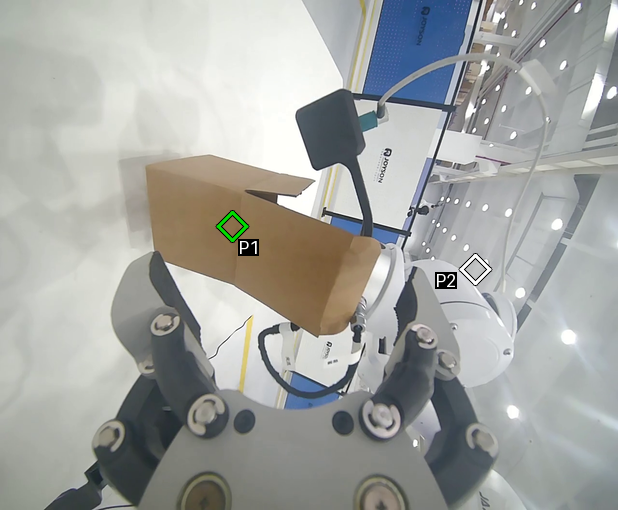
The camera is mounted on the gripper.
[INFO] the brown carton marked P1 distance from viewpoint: 0.17 m
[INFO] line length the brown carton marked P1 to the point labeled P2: 7.29 m
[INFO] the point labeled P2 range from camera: 5.76 m
